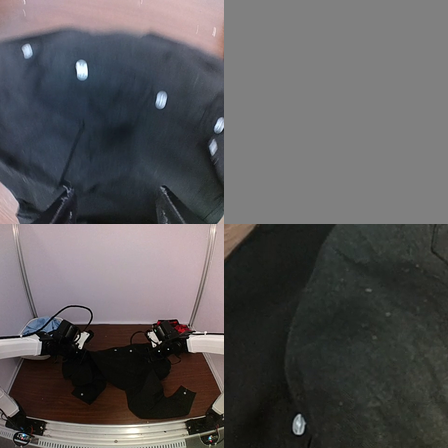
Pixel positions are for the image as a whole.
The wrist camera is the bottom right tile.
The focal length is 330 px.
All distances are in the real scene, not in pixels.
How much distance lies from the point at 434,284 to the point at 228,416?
0.155m

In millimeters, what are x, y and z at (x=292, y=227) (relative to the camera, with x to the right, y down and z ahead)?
(-33, -78, 230)

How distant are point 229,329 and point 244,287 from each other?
0.031 m

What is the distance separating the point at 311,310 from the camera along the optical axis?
16.6 centimetres

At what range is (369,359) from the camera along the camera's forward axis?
0.461 feet

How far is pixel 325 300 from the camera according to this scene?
0.167 metres

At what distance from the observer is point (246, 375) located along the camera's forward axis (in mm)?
213

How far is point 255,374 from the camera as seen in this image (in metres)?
0.213

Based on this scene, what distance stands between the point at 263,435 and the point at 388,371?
0.109 metres

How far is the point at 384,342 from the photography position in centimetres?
14.7

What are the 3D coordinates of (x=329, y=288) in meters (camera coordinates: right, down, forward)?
(-0.004, -0.025, 0.169)

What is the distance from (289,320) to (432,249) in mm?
103

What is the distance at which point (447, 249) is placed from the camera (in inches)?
7.37

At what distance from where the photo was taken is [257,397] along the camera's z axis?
210 millimetres

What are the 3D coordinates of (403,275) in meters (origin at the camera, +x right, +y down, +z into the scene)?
(0.037, -0.034, 0.178)

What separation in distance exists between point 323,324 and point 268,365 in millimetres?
70

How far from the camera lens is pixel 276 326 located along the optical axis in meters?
0.218

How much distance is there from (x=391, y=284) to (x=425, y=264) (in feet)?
0.094
